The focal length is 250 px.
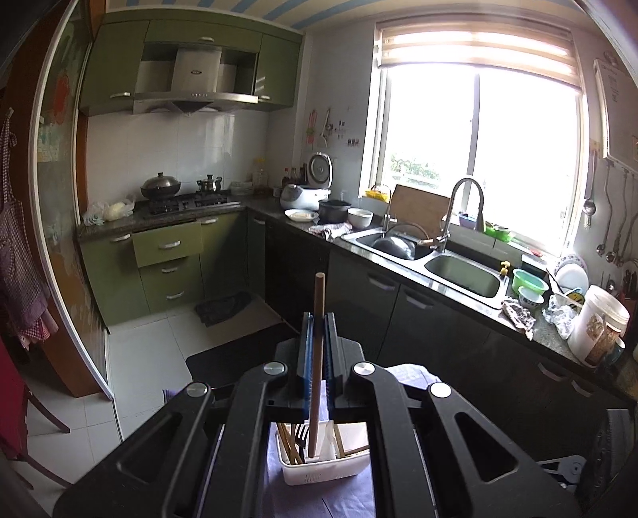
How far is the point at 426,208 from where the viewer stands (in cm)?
129.4

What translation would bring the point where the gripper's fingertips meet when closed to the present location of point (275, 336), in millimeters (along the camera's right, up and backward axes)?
(-282, -488, -1502)

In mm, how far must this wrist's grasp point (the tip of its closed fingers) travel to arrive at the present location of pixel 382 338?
1012

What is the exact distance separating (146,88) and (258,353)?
2.172 metres

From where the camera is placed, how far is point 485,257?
1079mm

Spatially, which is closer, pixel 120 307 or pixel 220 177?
pixel 120 307

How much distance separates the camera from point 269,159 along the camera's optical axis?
86.64 inches

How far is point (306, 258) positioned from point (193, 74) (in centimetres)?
158.7

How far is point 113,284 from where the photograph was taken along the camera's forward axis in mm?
1223

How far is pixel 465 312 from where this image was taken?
0.720 m

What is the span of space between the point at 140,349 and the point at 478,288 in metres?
2.061

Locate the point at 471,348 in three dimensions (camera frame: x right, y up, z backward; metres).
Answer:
(0.560, -0.317, -0.715)

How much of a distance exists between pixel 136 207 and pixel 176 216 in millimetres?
523

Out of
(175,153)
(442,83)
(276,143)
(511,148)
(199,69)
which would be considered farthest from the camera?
(276,143)

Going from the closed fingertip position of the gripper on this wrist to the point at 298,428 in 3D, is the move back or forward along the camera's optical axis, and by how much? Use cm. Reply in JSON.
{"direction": "forward", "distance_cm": 13.8}

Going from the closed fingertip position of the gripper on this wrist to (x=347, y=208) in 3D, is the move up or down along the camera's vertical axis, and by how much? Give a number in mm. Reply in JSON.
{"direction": "up", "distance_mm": 347}

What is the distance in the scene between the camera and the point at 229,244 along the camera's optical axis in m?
1.748

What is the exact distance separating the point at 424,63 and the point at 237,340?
2.246 m

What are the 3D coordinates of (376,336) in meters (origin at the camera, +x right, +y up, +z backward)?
(0.277, -0.350, -1.073)

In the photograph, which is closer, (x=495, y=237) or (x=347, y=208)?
(x=495, y=237)

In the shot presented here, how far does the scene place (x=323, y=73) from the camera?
5.200ft

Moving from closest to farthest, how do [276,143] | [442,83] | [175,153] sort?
[442,83] → [175,153] → [276,143]

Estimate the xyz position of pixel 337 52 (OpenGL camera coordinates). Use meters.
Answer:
(0.168, 1.660, -1.428)

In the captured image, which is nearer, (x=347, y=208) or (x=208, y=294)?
(x=347, y=208)

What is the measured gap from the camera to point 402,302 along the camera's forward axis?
923 millimetres

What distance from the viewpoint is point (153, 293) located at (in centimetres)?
146.6

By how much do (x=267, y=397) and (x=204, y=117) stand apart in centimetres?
227.9
